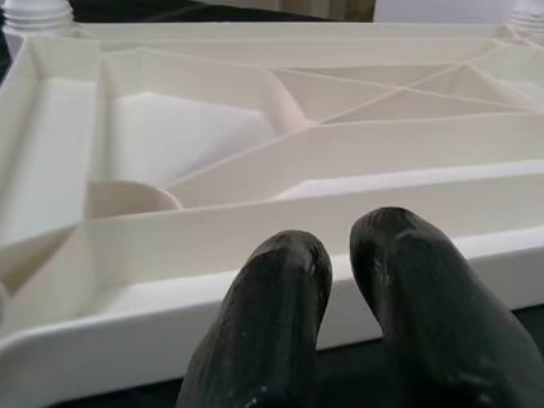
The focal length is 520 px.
In the real scene, the point at <121, 112> and the point at <322, 281> are separated by 23.5 centimeters, point to point.
The point at <402, 240> lies at a distance from the point at <123, 252> of about 10.3 centimeters.
From the lens, the point at <518, 56> is about 40.5 centimeters away.
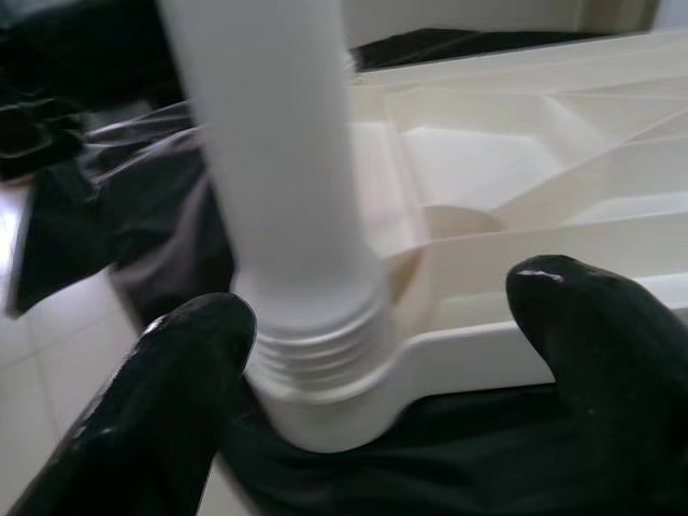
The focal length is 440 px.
In the real scene, the point at <230, 370> and the point at <305, 341> are separated by 3.6 centimeters, point to point.
The point at <158, 344> lies at a distance from the point at <404, 459> of about 8.4 centimeters.
From the lens, the point at <404, 459> is about 12.4 centimeters away.
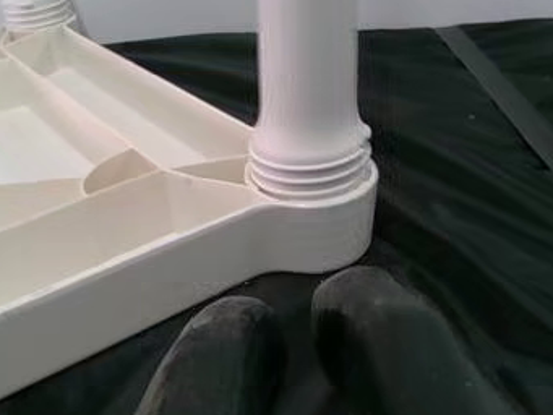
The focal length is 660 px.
In the real scene, the point at <480, 159> and the point at <17, 114> are separated by 24.9 centimeters, point to point.
The point at <548, 98> lies at a distance from the point at <167, 94> of about 21.9 centimeters.
From the lens, the point at <548, 98> is about 38.2 centimeters away.
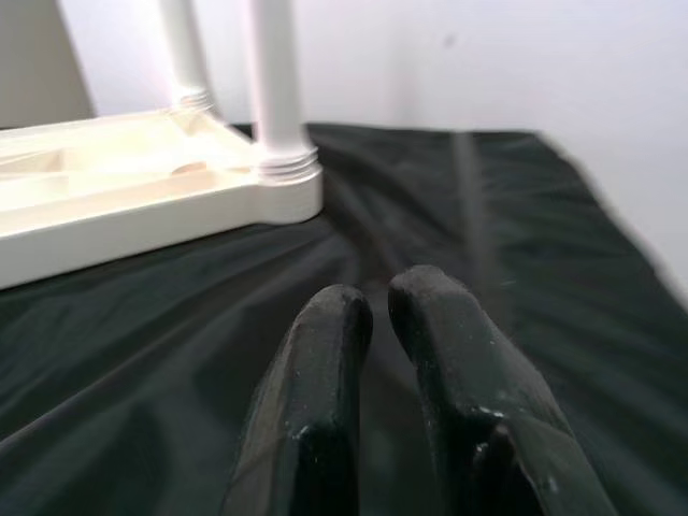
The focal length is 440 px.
In the real scene, the point at <399, 77> and the point at <586, 22> are separated by 19.5 centimeters, point to point.
The point at <131, 367> lies at a distance from the point at <620, 75> of about 51.7 centimeters.
From the lens, the point at <620, 75> is about 45.1 centimeters away.
